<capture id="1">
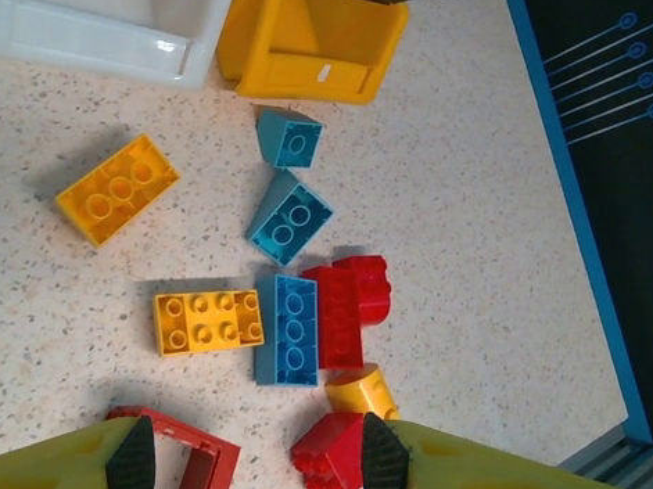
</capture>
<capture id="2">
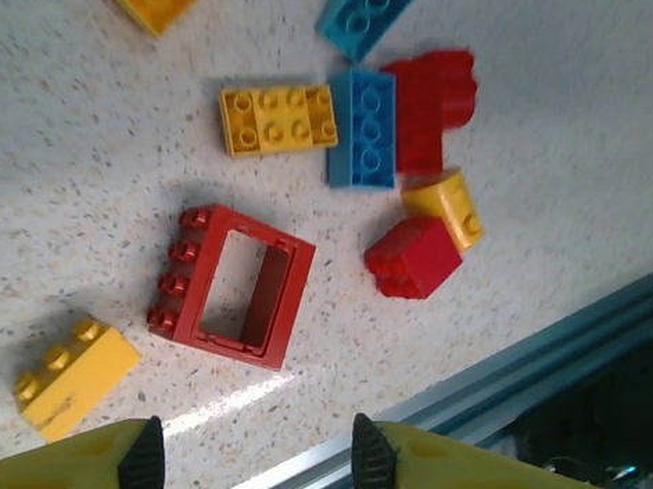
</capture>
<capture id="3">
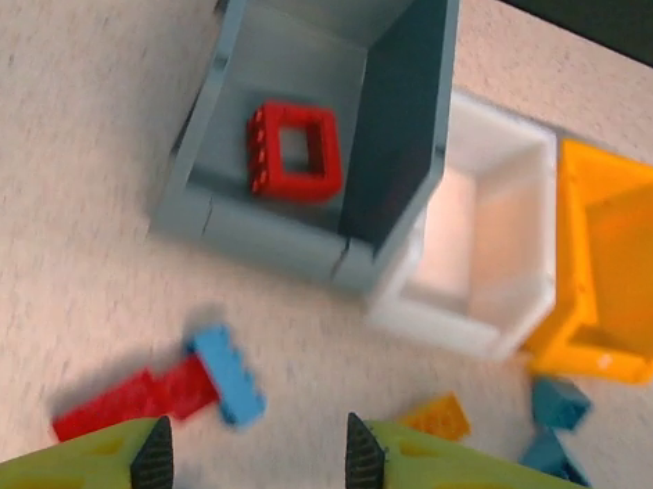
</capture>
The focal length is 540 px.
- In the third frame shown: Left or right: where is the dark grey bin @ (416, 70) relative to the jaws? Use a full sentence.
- For alignment with the dark grey bin @ (416, 70), the direction of travel is right.
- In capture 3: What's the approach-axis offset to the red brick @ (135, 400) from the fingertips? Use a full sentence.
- Depth-wise, along the approach, the red brick @ (135, 400) lies in front of the fingers by 6.9 inches.
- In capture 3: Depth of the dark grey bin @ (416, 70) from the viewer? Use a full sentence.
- The dark grey bin @ (416, 70) is at a depth of 14.9 inches.
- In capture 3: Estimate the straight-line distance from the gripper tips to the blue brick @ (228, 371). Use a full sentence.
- Measured from the fingertips, the blue brick @ (228, 371) is 9.6 inches away.
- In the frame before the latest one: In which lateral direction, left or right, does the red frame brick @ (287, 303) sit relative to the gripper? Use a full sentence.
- The lateral correction needed for the red frame brick @ (287, 303) is to the right.
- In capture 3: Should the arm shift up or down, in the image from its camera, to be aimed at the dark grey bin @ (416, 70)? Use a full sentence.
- For the fingers to point right at the dark grey bin @ (416, 70), the wrist-cam view says move up.
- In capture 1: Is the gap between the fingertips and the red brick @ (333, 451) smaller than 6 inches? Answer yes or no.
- No.
